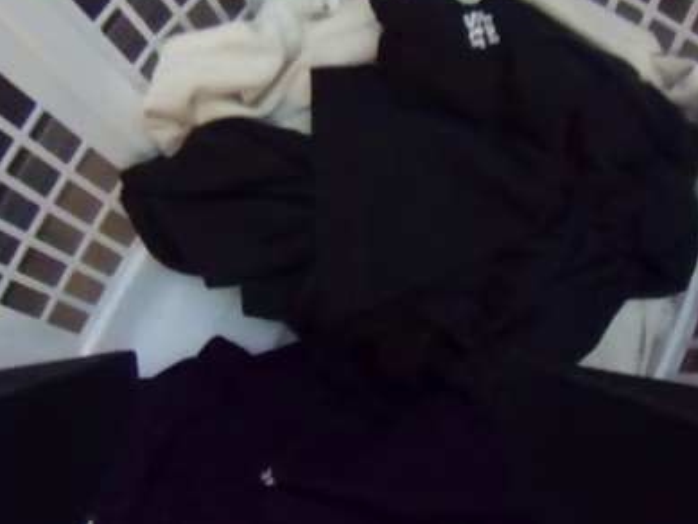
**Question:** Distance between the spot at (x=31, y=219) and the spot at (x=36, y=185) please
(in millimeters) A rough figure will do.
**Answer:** Somewhere around 19 mm.

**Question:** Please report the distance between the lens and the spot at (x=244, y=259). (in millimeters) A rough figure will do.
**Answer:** Approximately 303 mm.

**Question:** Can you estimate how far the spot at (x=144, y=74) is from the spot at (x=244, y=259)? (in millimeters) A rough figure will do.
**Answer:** About 111 mm.

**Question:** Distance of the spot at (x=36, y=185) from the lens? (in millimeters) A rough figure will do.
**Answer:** Its depth is about 281 mm.

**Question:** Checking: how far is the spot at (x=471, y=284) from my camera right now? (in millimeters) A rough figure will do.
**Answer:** Its depth is about 283 mm.

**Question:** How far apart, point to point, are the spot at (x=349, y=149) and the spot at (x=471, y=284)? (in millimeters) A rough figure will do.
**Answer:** Straight line: 86 mm.

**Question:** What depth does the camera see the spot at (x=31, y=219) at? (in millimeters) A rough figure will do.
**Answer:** Looks like 288 mm.

